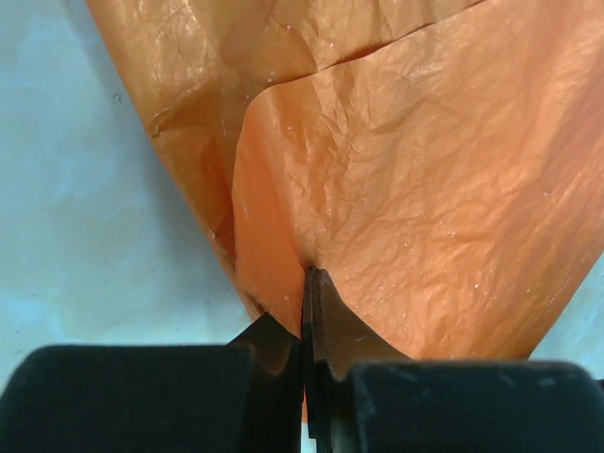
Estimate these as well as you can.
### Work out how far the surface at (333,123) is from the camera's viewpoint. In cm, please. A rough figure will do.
14

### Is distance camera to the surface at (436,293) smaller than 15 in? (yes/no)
Yes

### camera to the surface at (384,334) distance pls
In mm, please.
194

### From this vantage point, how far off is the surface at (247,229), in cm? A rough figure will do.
12

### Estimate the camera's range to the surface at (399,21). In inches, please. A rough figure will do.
5

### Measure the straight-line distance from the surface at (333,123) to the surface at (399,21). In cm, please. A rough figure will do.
4

